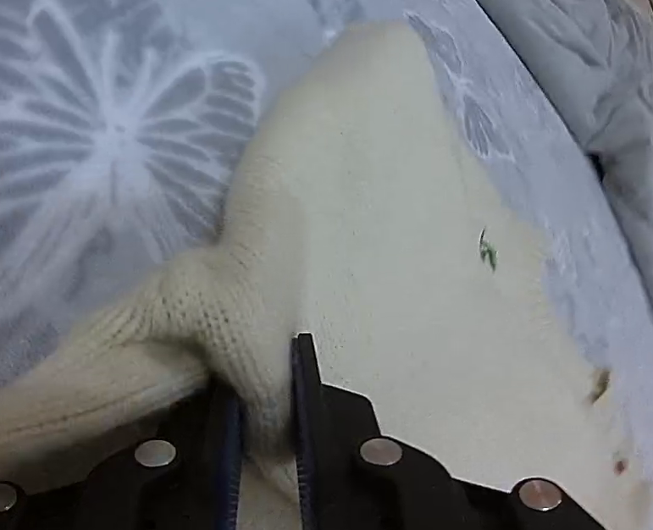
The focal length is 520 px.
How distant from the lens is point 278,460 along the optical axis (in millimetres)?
106

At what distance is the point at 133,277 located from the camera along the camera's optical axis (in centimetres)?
11.5

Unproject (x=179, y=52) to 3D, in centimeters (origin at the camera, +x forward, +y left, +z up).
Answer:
(15.5, 4.7, 6.9)

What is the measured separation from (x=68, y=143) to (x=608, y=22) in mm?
1382

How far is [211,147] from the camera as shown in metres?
0.150

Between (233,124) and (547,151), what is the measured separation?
1.740 ft

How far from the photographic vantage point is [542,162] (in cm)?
52.5

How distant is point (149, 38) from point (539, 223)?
351mm

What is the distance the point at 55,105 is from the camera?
11.2cm

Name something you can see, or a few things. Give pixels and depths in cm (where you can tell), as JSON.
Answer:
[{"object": "cream sweater", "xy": [384, 211]}, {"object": "big white butterfly", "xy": [80, 143], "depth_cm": 11.5}, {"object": "rumpled grey quilt", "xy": [562, 8], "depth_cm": 85.0}]

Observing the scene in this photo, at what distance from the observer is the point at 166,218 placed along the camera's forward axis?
12.8cm

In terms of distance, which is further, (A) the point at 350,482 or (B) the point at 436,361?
(B) the point at 436,361

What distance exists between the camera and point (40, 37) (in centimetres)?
11.4

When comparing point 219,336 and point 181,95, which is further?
point 181,95

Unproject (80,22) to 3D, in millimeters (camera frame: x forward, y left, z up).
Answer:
(126, 70, 69)

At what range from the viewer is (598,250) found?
0.604 m

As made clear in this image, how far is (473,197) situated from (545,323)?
0.097 meters

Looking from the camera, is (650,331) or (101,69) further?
(650,331)
